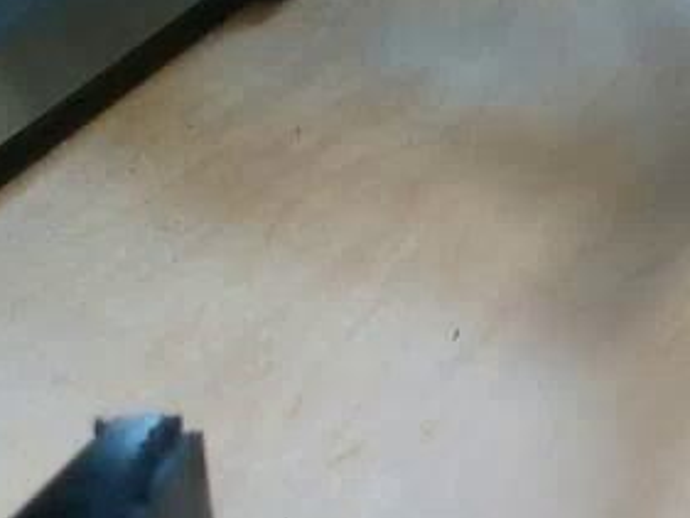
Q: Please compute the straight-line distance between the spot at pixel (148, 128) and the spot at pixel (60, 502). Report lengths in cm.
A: Straight line: 28.8 cm.
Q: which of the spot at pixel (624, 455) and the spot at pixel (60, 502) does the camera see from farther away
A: Farther: the spot at pixel (624, 455)
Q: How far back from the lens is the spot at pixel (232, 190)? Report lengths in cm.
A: Its depth is about 37.3 cm.
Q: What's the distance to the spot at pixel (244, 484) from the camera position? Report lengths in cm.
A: It's about 31.8 cm away.
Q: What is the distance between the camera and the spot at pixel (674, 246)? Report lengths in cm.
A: Maybe 37.3 cm.
